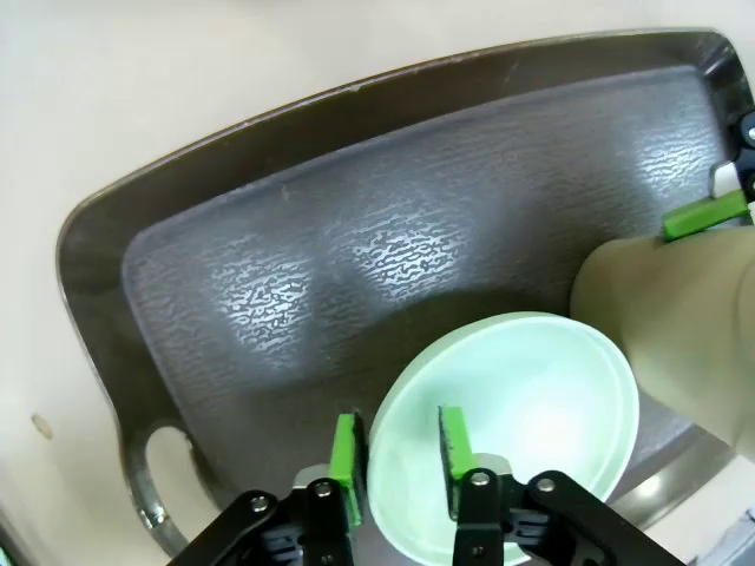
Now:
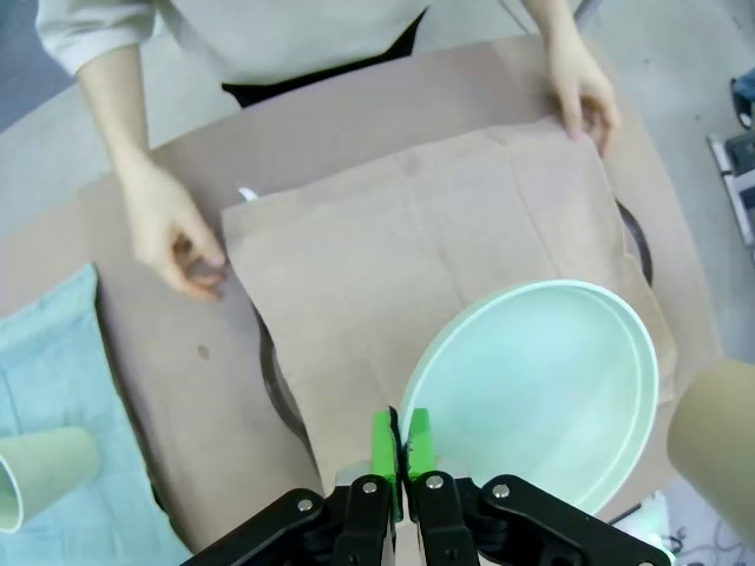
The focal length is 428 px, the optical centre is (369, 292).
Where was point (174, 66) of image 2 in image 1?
out of view
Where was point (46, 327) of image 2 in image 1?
out of view
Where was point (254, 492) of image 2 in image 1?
out of view
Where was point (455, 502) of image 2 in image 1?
on the gripper
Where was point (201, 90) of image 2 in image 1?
out of view
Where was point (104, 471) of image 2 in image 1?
out of view
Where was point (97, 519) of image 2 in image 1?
out of view
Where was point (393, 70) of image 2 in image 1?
out of view
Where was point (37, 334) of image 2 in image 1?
out of view
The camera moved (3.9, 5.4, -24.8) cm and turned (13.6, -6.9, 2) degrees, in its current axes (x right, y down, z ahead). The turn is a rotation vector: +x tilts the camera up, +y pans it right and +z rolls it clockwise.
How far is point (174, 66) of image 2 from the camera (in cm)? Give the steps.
Match in image 1: out of view, so can't triangulate
Depth by eye ≈ 121.9 cm
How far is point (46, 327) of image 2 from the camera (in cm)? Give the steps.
Match in image 1: out of view, so can't triangulate
Depth by eye ≈ 36.7 cm
